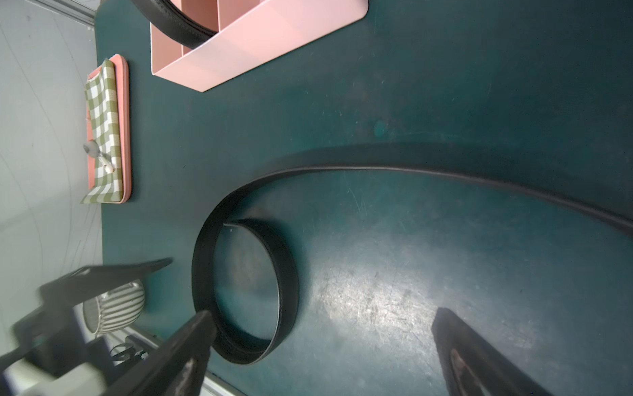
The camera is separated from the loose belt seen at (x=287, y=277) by 26.7 cm.
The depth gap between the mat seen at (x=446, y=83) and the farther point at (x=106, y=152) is 33.3 cm.
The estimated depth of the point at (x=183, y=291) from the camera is 40.9 cm.
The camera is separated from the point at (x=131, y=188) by 51.4 cm.
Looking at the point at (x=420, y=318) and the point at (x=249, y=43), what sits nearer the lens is the point at (x=420, y=318).
